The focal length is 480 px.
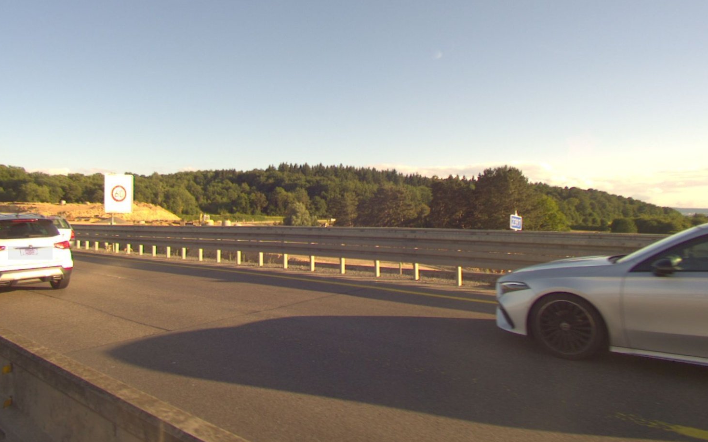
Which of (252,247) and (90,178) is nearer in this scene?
(252,247)

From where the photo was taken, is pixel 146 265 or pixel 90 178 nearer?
pixel 146 265

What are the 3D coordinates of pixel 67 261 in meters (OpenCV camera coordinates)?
(-4.68, 0.65, 7.53)

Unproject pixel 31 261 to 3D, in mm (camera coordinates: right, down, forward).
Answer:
(-4924, 602, 6965)

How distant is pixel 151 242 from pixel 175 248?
150cm

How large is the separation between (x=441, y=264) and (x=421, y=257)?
46 centimetres

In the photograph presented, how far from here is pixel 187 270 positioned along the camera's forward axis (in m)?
13.5

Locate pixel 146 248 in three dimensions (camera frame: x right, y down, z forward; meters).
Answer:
(-7.62, 0.99, 17.12)

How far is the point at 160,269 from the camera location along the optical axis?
44.7ft

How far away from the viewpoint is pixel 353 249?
37.2 ft

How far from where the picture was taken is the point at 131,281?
1098 centimetres

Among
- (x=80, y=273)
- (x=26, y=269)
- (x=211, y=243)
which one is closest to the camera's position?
(x=26, y=269)

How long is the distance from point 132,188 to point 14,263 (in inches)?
569

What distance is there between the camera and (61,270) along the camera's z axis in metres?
7.25

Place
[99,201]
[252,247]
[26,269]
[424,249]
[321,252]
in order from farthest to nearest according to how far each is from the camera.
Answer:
[99,201]
[252,247]
[321,252]
[424,249]
[26,269]

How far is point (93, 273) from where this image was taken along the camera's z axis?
302 inches

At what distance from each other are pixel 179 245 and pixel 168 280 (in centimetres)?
482

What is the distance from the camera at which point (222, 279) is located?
452 inches

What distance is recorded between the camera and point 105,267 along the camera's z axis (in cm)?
801

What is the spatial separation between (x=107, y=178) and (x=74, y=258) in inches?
555

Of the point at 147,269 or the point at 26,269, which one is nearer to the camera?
the point at 26,269

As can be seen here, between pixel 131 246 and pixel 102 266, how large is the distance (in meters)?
13.4

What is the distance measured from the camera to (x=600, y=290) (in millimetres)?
5057
